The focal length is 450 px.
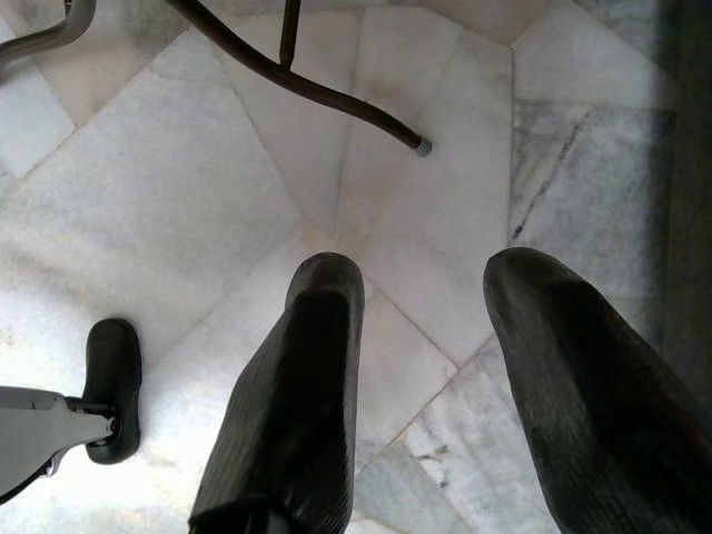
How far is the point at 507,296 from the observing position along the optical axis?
0.297ft

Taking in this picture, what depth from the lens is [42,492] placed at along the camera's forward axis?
60.9cm

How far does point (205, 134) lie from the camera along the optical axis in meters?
0.646

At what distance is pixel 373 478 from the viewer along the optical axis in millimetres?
640

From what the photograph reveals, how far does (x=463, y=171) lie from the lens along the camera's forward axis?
66.8 centimetres

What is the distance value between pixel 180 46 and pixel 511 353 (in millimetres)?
711

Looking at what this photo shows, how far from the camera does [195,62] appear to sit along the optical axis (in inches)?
25.58

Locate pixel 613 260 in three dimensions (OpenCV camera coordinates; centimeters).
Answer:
(38.5, -0.2, 67.7)

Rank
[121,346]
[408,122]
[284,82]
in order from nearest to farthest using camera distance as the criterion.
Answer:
1. [284,82]
2. [121,346]
3. [408,122]

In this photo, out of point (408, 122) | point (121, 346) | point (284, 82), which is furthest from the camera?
point (408, 122)

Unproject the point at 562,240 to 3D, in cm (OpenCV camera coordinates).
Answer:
(30.6, -3.2, 67.3)

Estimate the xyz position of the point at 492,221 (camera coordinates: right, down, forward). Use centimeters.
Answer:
(19.9, -5.9, 66.7)

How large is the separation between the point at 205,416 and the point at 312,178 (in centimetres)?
36.6

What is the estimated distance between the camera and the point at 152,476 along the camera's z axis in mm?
617

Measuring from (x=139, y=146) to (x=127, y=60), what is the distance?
0.415 ft

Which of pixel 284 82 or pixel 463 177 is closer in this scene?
pixel 284 82

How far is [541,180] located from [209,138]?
1.615 ft

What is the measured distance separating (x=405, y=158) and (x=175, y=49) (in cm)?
36.9

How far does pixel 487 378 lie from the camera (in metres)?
0.651

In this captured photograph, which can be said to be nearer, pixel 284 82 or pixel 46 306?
pixel 284 82

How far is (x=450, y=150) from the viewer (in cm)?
66.8

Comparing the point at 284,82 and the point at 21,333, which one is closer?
the point at 284,82

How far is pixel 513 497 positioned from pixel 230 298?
1.623ft
